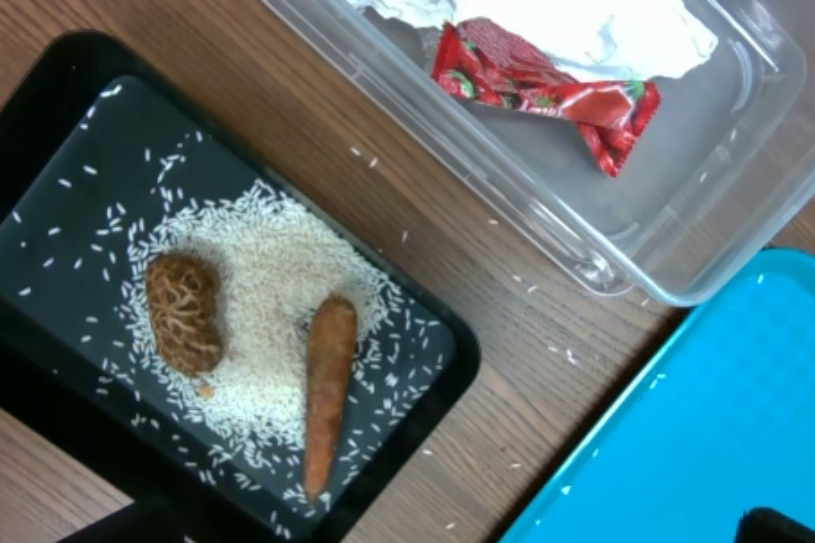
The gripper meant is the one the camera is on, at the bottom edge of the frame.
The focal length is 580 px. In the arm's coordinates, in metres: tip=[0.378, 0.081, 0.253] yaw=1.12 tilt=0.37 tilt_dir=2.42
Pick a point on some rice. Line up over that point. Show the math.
Rice: pixel (283, 260)
Where the gripper would land: (412, 339)
Offset right in the picture: about -0.074 m
Offset up in the picture: about 0.045 m
Picture right, in the arm's axes = (cos(yaw), sin(yaw)) = (cos(1.12), sin(1.12)) = (0.436, 0.900)
Picture up, in the arm's axes = (-sin(yaw), cos(yaw)) = (-0.900, 0.436)
Move = offset right * picture right + offset up * picture up = -0.074 * (0.436, 0.900) + 0.045 * (-0.900, 0.436) = (-0.073, -0.047) m
Target = tip + move = (0.378, 0.081) + (-0.073, -0.047) = (0.305, 0.034) m
Length of the move = sqrt((-0.073)^2 + (-0.047)^2) = 0.087 m
Lined up before the move (within 0.02 m)? 0.087 >= 0.02, so no
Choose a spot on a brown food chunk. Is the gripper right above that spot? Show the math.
Brown food chunk: pixel (183, 280)
Where the gripper would land: (412, 339)
Offset right in the picture: about -0.122 m
Offset up in the picture: about 0.034 m
Picture right, in the arm's axes = (cos(yaw), sin(yaw)) = (cos(1.12), sin(1.12)) = (0.436, 0.900)
Picture up, in the arm's axes = (-sin(yaw), cos(yaw)) = (-0.900, 0.436)
Move = offset right * picture right + offset up * picture up = -0.122 * (0.436, 0.900) + 0.034 * (-0.900, 0.436) = (-0.084, -0.095) m
Target = tip + move = (0.378, 0.081) + (-0.084, -0.095) = (0.294, -0.014) m
Length of the move = sqrt((-0.084)^2 + (-0.095)^2) = 0.127 m
Lined up (within 0.02 m)? 0.127 >= 0.02, so no
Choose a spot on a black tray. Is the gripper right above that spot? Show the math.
Black tray: pixel (0, 341)
Where the gripper would land: (412, 339)
Offset right in the picture: about -0.233 m
Offset up in the picture: about -0.002 m
Picture right, in the arm's axes = (cos(yaw), sin(yaw)) = (cos(1.12), sin(1.12)) = (0.436, 0.900)
Picture up, in the arm's axes = (-sin(yaw), cos(yaw)) = (-0.900, 0.436)
Move = offset right * picture right + offset up * picture up = -0.233 * (0.436, 0.900) + (-0.002) * (-0.900, 0.436) = (-0.100, -0.211) m
Target = tip + move = (0.378, 0.081) + (-0.100, -0.211) = (0.278, -0.130) m
Length of the move = sqrt((-0.100)^2 + (-0.211)^2) = 0.233 m
Lined up (within 0.02 m)? 0.233 >= 0.02, so no
